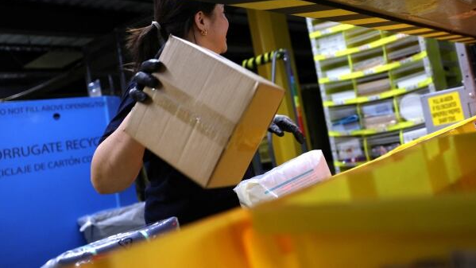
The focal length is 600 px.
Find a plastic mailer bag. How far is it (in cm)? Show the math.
Location: (284, 179)
Endpoints: (238, 197), (325, 162)
Span in the image = √((325 - 238)² + (197 - 162)²) = 94 px
Actual span ≈ 35.7 cm
Distance from the camera = focal length · actual span / span in the image = 600 · 35.7 / 94 = 227.9 cm
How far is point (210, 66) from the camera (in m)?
1.459
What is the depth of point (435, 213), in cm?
86.4
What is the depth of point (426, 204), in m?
0.867
